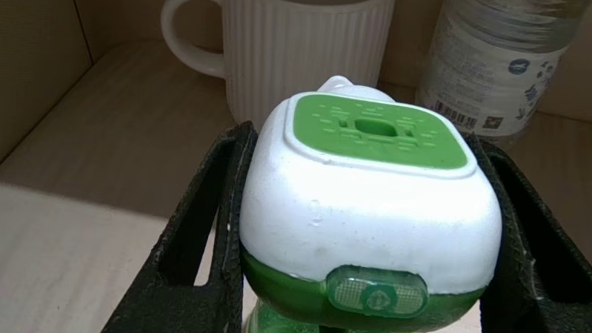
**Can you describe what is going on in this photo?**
A black gripper is around a white and green plastic object with a rounded shape, seen from close up. Behind it are a ribbed cup with a handle and a clear bottle with a label. They appear to be in a light wooden compartment, with part of the surface in shadow.

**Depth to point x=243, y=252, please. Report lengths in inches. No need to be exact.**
3 inches.

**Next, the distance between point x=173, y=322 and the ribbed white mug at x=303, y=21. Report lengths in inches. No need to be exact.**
8 inches.

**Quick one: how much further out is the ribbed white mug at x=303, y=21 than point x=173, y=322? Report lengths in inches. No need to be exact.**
7 inches.

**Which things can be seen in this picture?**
A white and green plastic object, a ribbed white mug, a clear labelled bottle and a black gripper can be seen.

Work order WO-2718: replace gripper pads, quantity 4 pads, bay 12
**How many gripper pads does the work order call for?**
The work order calls for 4 pads.

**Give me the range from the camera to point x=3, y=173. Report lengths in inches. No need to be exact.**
11 inches.

